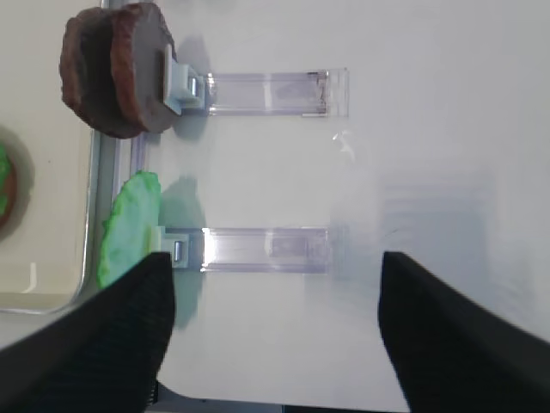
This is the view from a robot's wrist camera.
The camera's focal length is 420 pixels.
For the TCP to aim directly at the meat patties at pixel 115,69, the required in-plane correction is 9.8 cm left and 4.3 cm up.
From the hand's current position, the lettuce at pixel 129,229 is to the left.
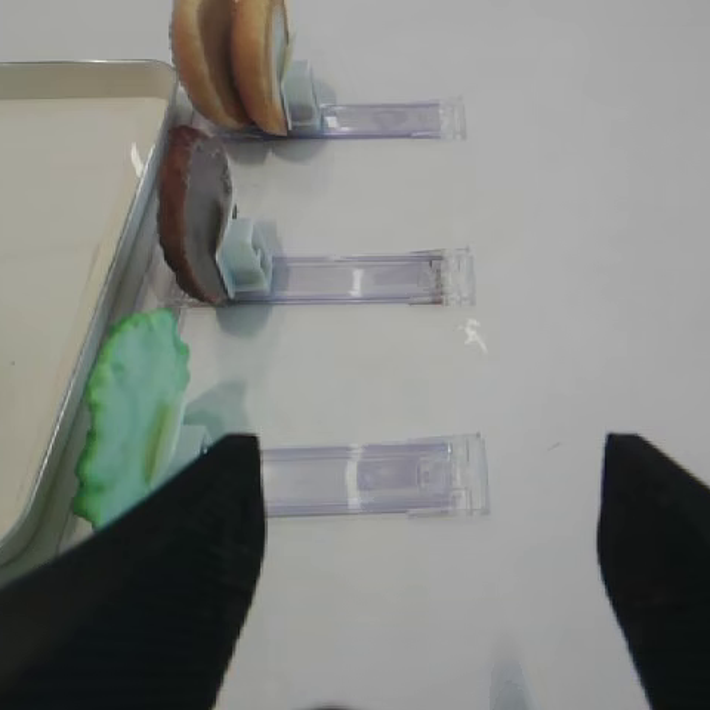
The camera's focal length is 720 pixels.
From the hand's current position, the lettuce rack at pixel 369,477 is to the left.
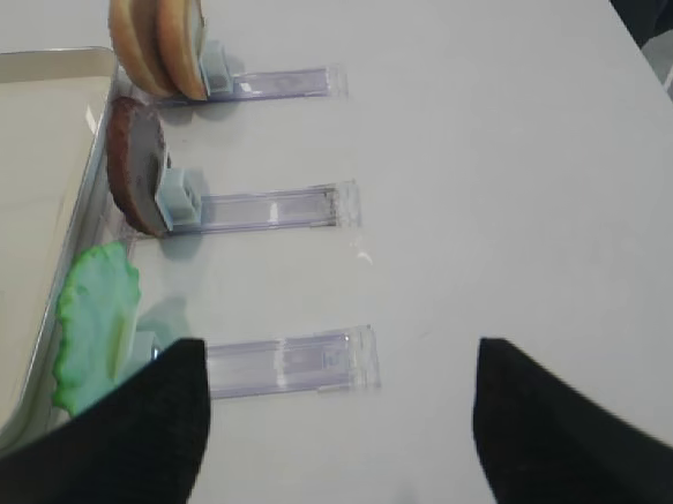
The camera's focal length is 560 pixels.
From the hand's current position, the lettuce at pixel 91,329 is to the left.
